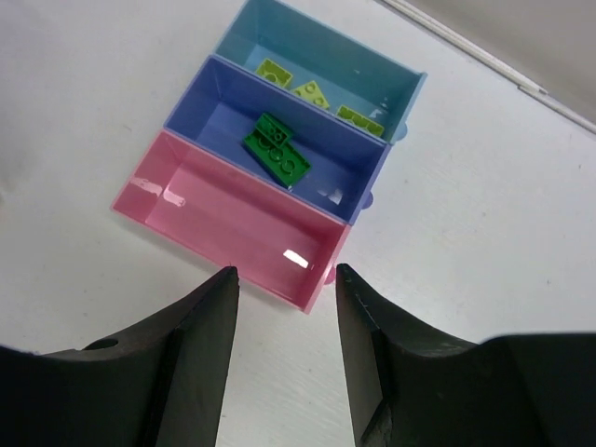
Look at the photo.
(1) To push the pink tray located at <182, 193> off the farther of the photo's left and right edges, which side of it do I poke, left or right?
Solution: Left
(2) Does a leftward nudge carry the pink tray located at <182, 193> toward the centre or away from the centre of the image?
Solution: Away from the centre
